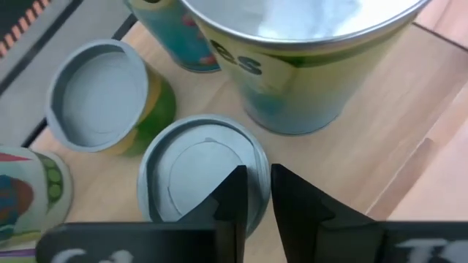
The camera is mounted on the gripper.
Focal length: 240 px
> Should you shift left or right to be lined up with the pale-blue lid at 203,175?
left
